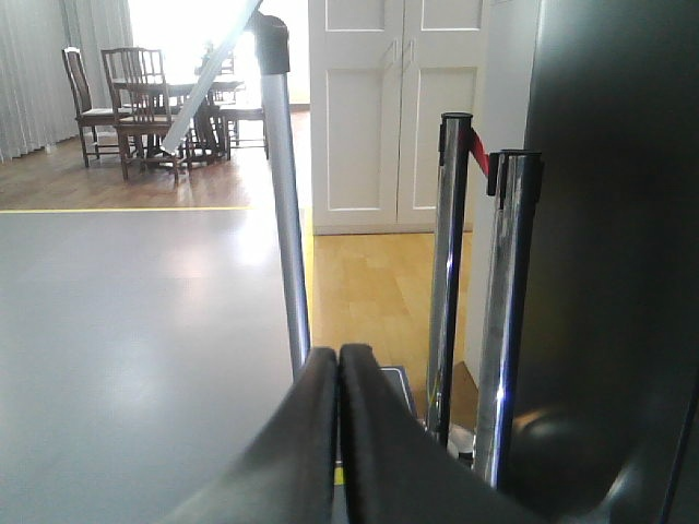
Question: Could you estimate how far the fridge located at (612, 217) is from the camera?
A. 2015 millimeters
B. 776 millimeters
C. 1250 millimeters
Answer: B.

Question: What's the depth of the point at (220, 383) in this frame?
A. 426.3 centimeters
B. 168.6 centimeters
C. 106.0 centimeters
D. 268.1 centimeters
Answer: B.

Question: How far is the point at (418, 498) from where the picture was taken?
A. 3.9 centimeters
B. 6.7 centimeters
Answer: B.

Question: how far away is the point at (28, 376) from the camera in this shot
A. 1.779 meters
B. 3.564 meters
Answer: A.

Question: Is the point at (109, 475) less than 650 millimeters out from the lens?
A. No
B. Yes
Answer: A.

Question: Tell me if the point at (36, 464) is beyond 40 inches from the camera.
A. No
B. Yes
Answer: B.

